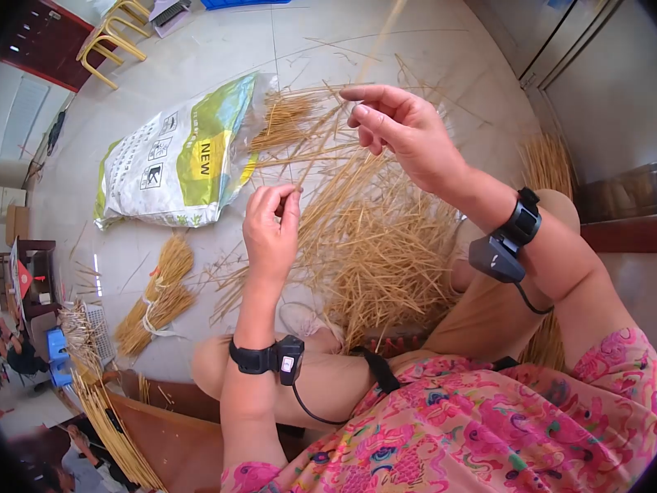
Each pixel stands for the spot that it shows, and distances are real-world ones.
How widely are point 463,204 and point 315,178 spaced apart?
1.880ft

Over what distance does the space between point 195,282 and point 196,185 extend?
1.107ft

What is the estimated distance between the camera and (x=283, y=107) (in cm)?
74.9

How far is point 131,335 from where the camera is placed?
0.801m

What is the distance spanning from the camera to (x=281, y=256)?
0.955ft

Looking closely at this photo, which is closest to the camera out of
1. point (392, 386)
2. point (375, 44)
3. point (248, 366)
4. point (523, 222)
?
point (523, 222)

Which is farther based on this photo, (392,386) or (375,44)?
(375,44)

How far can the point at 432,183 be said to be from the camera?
0.727ft

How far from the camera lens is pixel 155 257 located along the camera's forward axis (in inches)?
36.29

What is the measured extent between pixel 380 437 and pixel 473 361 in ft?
0.747

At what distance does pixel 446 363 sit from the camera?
0.353 m

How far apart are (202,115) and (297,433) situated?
1.076 m

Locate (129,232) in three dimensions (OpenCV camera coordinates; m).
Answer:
(-0.918, -0.057, 0.895)

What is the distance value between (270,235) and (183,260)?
0.652 m

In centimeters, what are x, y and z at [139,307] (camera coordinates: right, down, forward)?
(-79.5, 26.0, 82.3)

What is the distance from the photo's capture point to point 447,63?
0.654m

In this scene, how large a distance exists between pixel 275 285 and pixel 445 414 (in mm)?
250

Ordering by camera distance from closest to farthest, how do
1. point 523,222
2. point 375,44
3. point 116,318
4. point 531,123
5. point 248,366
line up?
point 523,222 < point 248,366 < point 531,123 < point 375,44 < point 116,318

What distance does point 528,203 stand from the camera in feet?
0.625

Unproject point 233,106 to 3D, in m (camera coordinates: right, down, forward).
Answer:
(-0.304, -0.440, 0.675)

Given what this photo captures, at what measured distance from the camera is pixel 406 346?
0.533m

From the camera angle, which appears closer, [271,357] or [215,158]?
[271,357]

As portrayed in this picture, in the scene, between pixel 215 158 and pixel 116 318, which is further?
pixel 116 318
